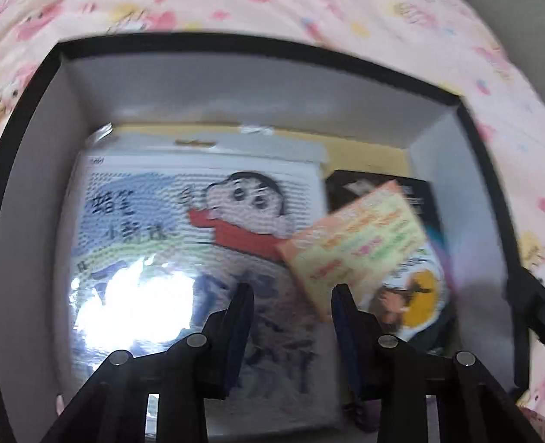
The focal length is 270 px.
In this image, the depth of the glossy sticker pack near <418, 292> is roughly 159 millimeters.
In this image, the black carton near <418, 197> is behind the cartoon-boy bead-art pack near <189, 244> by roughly 51 millimeters.
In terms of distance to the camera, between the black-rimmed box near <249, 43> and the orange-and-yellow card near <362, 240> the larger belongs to the orange-and-yellow card.
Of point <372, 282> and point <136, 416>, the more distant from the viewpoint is point <372, 282>.
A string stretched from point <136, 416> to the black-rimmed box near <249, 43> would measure 165 millimeters.
